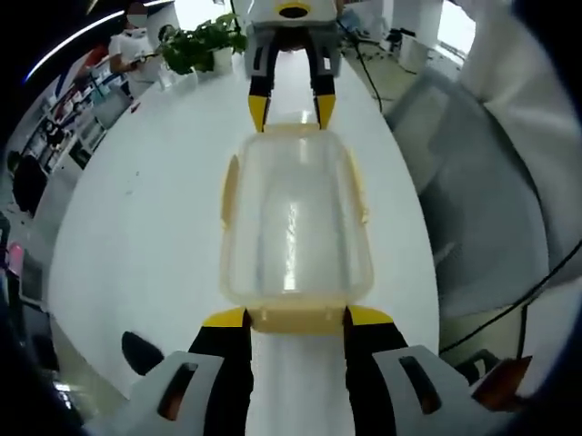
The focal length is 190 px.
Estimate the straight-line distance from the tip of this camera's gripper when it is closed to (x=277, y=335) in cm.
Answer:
12.2

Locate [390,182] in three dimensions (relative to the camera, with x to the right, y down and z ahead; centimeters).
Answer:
(15.9, -6.2, 29.2)

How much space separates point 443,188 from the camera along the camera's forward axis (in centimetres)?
25.5

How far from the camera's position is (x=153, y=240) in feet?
0.883

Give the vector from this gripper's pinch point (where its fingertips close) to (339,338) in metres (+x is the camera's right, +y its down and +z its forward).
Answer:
(0.056, 0.094, 0.073)

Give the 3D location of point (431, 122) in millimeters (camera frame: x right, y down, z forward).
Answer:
(268, -191, 274)

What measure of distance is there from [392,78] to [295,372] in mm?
3335

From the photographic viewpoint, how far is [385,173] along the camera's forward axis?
0.301 metres

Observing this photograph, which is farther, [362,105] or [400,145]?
[362,105]

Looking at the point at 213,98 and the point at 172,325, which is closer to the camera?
the point at 172,325

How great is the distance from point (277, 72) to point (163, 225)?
0.604 m

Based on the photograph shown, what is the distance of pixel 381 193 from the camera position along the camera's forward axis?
11.16 inches

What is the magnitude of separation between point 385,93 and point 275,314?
2601mm

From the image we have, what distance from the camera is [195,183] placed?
1.035 feet

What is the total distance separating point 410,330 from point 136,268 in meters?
0.441

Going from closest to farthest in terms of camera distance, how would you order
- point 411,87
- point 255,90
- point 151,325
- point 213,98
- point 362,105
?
point 255,90
point 151,325
point 411,87
point 362,105
point 213,98

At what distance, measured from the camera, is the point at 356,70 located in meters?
2.100

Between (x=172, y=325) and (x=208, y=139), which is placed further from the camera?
(x=208, y=139)

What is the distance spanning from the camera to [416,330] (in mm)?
189

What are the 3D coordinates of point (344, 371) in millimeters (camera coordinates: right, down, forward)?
(59, 187, 176)

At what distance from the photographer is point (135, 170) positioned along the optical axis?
0.360 m

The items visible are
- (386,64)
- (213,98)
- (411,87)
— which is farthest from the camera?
(386,64)

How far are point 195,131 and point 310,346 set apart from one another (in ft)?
1.623

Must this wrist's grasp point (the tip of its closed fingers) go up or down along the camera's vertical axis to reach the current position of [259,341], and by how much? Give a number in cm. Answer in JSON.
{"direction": "down", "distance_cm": 10.0}

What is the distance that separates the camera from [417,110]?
29.9cm

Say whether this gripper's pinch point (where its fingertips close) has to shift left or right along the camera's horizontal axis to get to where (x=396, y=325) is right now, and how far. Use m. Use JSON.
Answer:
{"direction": "right", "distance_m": 0.133}

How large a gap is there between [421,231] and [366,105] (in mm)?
338
